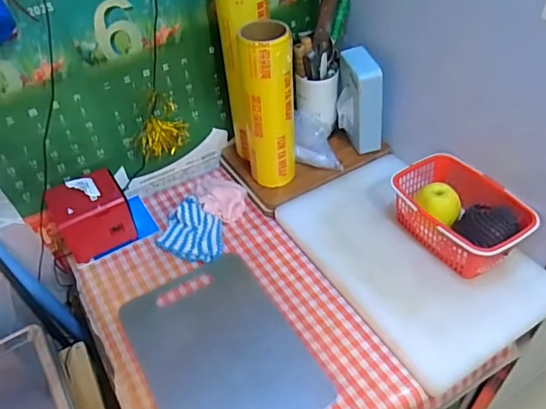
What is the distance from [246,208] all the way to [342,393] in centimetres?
43.7

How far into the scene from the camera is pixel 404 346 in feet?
2.500

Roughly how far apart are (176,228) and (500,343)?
618 mm

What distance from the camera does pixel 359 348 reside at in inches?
30.12

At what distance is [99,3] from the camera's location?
808 millimetres

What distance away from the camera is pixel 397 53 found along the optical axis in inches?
38.95

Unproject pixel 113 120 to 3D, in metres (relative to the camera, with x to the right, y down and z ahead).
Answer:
(-0.311, -0.164, 0.930)

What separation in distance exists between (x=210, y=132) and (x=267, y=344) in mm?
509

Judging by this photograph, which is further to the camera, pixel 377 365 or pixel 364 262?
pixel 364 262

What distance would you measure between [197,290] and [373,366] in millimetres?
339

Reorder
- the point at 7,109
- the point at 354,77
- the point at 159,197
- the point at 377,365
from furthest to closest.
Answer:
the point at 159,197 > the point at 354,77 > the point at 7,109 > the point at 377,365

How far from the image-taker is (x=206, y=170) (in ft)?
3.634

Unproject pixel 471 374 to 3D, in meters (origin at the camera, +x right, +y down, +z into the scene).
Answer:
(0.313, 0.268, 0.751)

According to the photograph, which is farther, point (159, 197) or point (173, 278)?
point (159, 197)

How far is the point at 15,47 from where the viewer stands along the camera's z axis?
0.775m

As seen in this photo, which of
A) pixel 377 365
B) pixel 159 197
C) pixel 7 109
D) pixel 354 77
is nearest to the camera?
pixel 377 365

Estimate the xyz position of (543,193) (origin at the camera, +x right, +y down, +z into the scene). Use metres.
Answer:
(0.453, -0.019, 0.798)

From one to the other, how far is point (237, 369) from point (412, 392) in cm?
27.3

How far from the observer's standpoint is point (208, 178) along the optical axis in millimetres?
1096

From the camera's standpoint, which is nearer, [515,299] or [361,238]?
[515,299]

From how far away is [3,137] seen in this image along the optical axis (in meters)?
0.835

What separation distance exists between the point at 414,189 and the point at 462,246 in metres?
0.142

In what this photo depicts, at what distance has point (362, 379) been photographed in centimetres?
72.8
